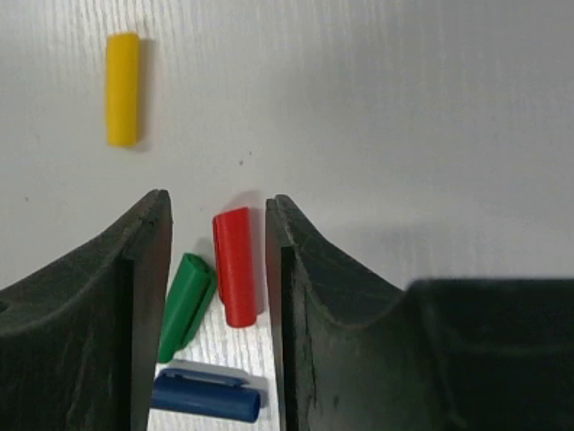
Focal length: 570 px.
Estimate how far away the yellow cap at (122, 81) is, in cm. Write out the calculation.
Actual size ≈ 4.2 cm
Edges: (122, 32), (122, 147)
Size in pixels = 147 − 32 = 115 px
Depth = focal length × actual size / size in pixels = 570 × 4.2 / 115 = 20.8 cm
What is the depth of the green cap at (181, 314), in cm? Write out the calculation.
Actual size ≈ 4.2 cm
Edges: (162, 363), (204, 260)
Size in pixels = √((204 − 162)² + (363 − 260)²) = 111 px
Depth = focal length × actual size / size in pixels = 570 × 4.2 / 111 = 21.6 cm
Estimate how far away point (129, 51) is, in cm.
20.6
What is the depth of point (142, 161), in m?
0.215
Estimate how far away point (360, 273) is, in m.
0.091
